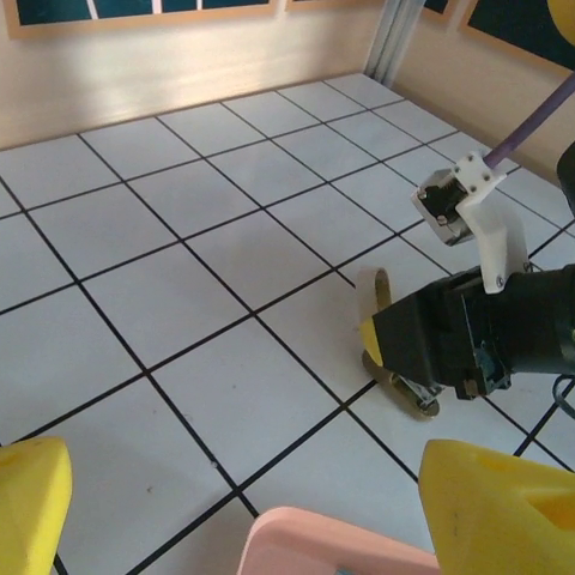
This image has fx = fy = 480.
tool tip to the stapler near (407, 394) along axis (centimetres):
20.2
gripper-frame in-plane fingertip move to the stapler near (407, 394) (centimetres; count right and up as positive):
11.9, -14.5
